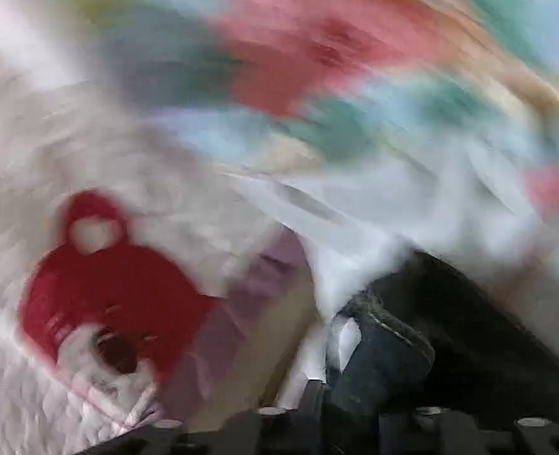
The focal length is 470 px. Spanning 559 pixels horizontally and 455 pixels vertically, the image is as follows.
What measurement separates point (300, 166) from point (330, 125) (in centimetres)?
3.9

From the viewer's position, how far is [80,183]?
0.42 metres

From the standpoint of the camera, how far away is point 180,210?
17.53 inches

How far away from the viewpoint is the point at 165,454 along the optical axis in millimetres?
79

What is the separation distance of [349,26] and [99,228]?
0.933ft

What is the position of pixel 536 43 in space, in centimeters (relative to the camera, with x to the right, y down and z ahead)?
(13.0, -10.1, 20.9)

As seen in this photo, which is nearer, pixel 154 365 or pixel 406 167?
pixel 406 167

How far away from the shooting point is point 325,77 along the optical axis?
345 mm

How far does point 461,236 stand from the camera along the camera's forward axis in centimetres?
31.3

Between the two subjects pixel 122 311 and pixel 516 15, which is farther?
pixel 122 311

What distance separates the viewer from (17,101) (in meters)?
0.41

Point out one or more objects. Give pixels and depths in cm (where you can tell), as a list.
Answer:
- floral quilt (351, 31): 32.9 cm
- jeans (389, 344)

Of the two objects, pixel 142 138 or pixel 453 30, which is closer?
pixel 453 30

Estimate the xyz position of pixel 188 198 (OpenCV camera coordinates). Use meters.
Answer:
(-0.086, -0.028, 0.443)

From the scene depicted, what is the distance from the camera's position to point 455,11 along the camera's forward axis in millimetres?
300

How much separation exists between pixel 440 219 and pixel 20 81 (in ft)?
1.35

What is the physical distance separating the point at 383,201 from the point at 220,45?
0.579 ft

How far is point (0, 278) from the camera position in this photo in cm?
41.4
